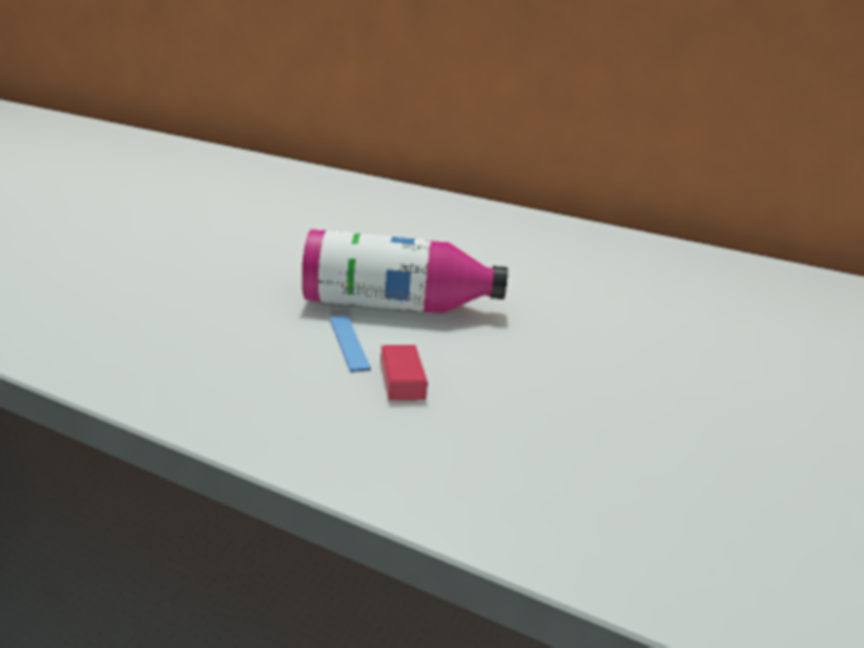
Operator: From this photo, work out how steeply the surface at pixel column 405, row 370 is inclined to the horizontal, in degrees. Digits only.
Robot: 0
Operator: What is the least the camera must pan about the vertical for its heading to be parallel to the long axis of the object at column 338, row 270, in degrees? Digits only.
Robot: 90
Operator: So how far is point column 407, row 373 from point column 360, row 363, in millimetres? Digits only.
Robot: 49
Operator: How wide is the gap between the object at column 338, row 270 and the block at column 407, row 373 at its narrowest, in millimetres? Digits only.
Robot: 68
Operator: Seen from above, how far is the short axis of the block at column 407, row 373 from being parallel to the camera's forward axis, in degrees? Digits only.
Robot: 80
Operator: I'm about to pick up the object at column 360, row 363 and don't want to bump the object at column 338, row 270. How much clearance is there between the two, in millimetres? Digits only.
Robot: 15
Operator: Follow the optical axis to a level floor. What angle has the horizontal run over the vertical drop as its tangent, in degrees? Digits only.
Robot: 63
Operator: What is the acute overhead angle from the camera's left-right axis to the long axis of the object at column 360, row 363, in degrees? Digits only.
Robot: 72
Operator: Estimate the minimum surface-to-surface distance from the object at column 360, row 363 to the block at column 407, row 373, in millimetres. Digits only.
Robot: 7
